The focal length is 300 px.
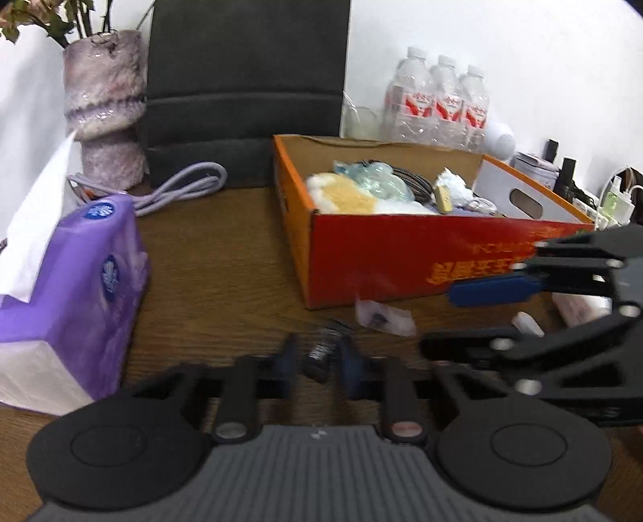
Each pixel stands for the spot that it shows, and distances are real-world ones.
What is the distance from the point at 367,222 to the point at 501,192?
333 mm

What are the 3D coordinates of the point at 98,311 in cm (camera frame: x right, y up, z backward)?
(-11.1, -2.1, -11.8)

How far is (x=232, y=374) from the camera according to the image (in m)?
0.084

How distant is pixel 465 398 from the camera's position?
0.220 feet

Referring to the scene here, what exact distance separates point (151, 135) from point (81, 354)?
0.316 metres

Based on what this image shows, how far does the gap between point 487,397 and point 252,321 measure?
0.146m

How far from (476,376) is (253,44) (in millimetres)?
386

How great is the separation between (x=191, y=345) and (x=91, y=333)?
66 mm

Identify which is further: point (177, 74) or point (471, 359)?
point (177, 74)

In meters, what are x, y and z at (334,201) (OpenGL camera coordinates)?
(0.010, 0.048, -0.211)

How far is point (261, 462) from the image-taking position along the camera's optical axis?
4.8cm

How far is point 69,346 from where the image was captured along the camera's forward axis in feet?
0.290

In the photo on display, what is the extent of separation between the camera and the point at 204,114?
315 millimetres

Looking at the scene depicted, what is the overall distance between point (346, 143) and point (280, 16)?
0.190 m

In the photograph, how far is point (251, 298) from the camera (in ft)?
0.667

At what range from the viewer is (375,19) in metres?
0.358

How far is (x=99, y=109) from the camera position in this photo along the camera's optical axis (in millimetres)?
266

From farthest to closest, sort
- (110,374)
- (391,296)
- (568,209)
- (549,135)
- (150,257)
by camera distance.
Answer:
(549,135) > (568,209) > (150,257) > (391,296) > (110,374)

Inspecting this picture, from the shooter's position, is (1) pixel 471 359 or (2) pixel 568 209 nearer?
(1) pixel 471 359

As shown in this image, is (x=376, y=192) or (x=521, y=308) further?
(x=376, y=192)

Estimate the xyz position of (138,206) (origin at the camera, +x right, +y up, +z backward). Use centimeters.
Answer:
(-21.2, 7.2, -29.8)

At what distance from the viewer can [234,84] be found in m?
0.303

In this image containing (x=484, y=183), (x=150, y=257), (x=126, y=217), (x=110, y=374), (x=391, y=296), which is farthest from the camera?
(x=484, y=183)
